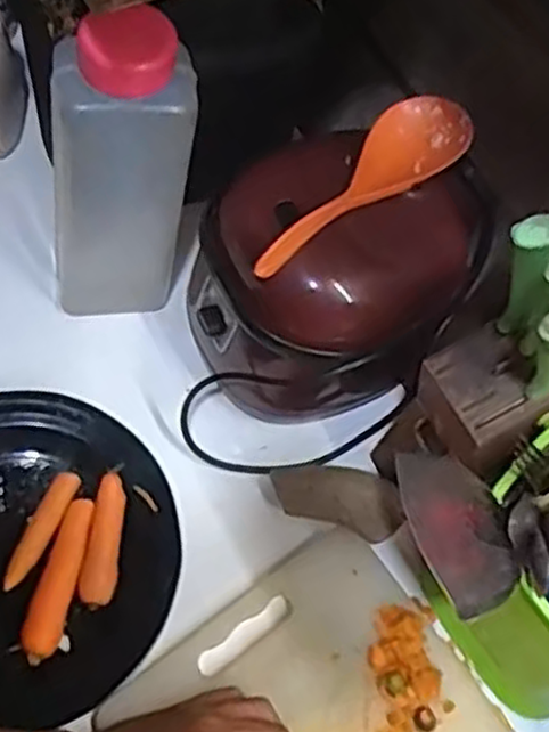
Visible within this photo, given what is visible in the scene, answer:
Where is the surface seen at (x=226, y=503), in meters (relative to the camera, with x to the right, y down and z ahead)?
(-0.038, 0.101, 0.651)

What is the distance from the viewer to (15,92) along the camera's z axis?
2.478ft

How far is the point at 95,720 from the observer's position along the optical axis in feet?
1.87

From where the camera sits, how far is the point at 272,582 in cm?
63.9

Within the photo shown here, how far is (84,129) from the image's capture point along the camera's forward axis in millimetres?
516

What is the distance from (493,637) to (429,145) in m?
0.36

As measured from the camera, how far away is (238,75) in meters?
0.64

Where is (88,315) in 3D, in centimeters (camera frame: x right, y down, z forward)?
(-16.1, -4.6, 70.7)

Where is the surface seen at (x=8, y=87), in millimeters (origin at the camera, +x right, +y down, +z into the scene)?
(-249, -261, 738)

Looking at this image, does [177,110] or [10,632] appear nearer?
[177,110]

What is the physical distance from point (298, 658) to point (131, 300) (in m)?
0.30

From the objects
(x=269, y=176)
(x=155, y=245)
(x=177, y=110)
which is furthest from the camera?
(x=155, y=245)

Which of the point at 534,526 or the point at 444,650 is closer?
the point at 534,526

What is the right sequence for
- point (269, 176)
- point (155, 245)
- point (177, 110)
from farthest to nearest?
point (155, 245) > point (269, 176) > point (177, 110)

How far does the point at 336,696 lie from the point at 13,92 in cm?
58.0

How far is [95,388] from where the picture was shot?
0.68 metres

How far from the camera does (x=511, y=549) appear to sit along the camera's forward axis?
1.666 feet

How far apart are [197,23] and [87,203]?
15.4 centimetres

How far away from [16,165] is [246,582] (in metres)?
0.44

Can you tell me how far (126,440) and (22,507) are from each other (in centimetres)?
9.0

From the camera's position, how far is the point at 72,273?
0.68 meters

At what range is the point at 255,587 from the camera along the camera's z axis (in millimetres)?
634
